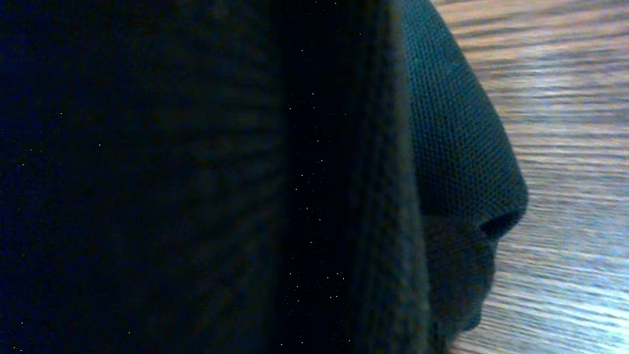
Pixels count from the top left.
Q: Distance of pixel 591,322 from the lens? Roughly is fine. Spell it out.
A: eight centimetres
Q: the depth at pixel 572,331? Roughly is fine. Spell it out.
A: eight centimetres
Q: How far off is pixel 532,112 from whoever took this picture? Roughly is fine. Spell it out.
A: eight centimetres
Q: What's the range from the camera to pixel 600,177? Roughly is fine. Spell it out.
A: seven centimetres
